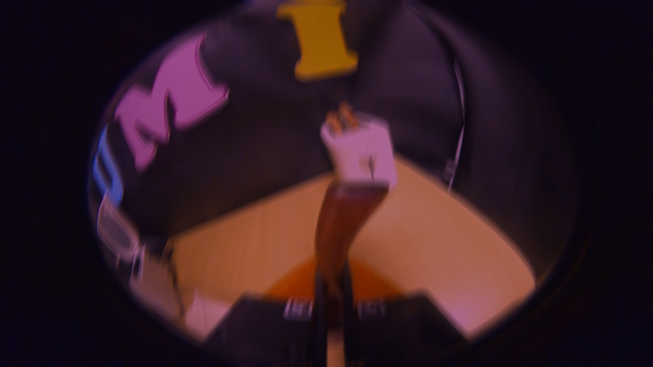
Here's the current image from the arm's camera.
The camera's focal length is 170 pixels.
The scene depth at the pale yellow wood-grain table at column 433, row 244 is 8.3 in.
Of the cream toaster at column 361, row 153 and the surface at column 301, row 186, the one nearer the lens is the cream toaster at column 361, row 153.
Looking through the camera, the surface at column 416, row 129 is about 16.7 in away.
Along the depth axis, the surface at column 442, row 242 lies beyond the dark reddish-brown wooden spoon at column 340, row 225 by 4.9 in.
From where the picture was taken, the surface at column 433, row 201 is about 11.2 in away.
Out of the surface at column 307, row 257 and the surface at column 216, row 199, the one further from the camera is the surface at column 216, row 199.
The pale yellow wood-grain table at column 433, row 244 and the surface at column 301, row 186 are 16.1 in apart.
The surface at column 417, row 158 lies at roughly 19.5 in from the camera.
